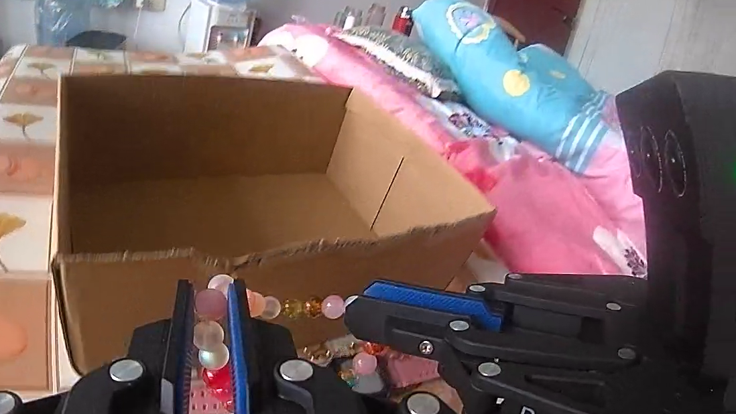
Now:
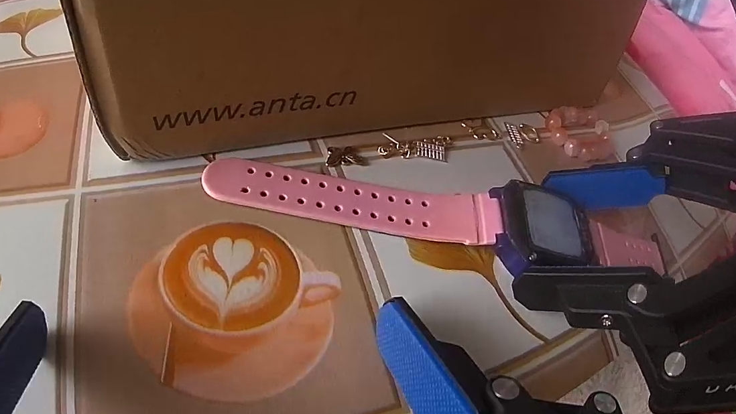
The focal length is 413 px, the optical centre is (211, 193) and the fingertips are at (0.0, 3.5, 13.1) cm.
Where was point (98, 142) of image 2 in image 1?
[63, 361]
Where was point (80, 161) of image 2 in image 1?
[53, 375]
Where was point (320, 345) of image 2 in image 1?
out of view
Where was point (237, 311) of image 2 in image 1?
out of view
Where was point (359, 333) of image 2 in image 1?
out of view
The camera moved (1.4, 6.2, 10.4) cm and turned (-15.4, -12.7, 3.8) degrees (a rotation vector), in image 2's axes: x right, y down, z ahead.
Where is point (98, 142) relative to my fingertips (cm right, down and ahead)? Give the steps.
In image 1: (63, 361)
Lens distortion: too large to triangulate
Estimated depth ≈ 15.8 cm
Right of the camera = (x − centre x) × depth / focal length = (98 − 211) × 15.8 / 413 = -4.3 cm
Down from the camera = (y − centre y) × depth / focal length = (142 − 193) × 15.8 / 413 = -2.0 cm
Offset = (right, down, depth) − fingertips = (-4.3, -2.0, 15.8) − (0.0, 3.5, 13.1) = (-4.3, -5.5, 2.7) cm
Between the fingers? no
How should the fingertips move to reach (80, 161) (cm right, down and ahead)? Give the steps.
In image 1: (53, 375)
Lens distortion: too large to triangulate
Estimated depth ≈ 15.2 cm
Right of the camera ≈ -5.0 cm
Down from the camera ≈ -1.2 cm
Offset = (right, down, depth) − fingertips = (-5.0, -1.2, 15.2) − (0.0, 3.5, 13.1) = (-5.0, -4.7, 2.1) cm
Between the fingers? no
